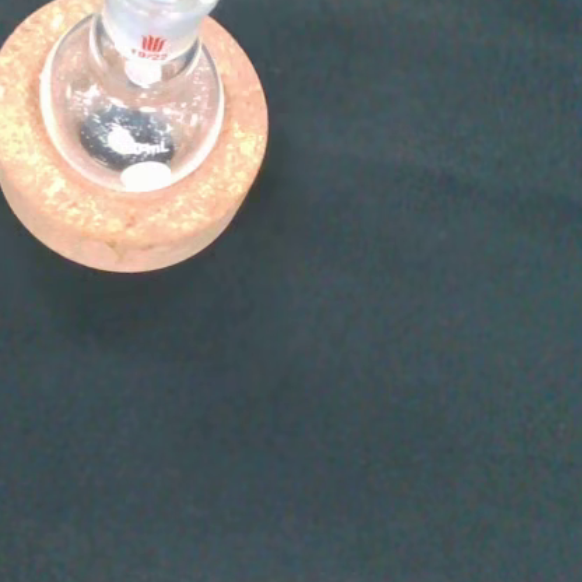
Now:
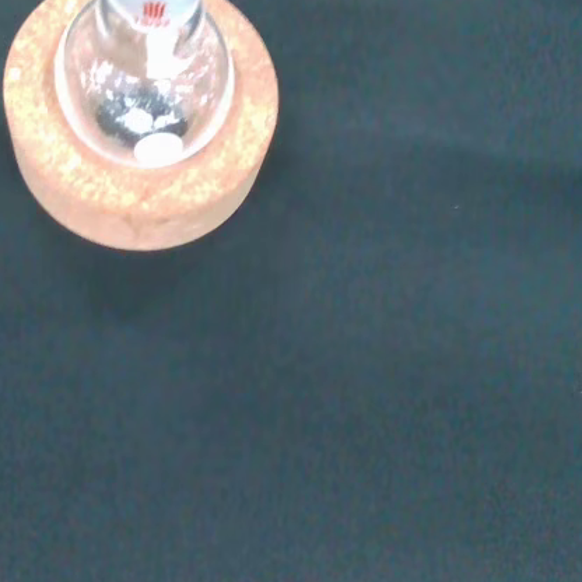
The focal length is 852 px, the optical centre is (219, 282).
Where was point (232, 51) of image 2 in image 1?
[222, 76]
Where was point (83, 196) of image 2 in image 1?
[66, 221]
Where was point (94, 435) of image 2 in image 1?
[72, 462]
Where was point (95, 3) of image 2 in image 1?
[88, 25]
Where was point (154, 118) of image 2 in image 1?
[143, 145]
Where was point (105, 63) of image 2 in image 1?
[94, 87]
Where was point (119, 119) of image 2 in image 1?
[108, 144]
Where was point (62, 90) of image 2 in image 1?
[47, 110]
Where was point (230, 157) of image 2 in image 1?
[218, 184]
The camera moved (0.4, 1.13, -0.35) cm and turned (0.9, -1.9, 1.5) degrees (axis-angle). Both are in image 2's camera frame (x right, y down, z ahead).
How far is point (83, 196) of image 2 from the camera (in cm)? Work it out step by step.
In image 1: (66, 221)
Lens distortion: small
Without the rotation = (66, 221) rotated by (-0.9, 1.9, -1.5) degrees = (94, 238)
Parallax in y = 238 - 196 = 42 px
Pixels from centre = 238 - 282 = -44 px
Depth = (focal length * move down - pixels from centre * move ahead) / parallax = (852 * 1.13 - (-44) * (-0.35)) / 42 = (962.76 - 15.4) / 42 = 947.36 / 42 = 22.6 cm
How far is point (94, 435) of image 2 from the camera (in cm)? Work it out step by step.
In image 1: (72, 462)
Lens distortion: small
Without the rotation = (72, 462) rotated by (-0.9, 1.9, -1.5) degrees = (105, 478)
Parallax in y = 478 - 435 = 43 px
Pixels from centre = 478 - 282 = 196 px
Depth = (focal length * move down - pixels from centre * move ahead) / parallax = (852 * 1.13 - 196 * (-0.35)) / 43 = (962.76 - (-68.6)) / 43 = 1031.36 / 43 = 24.0 cm
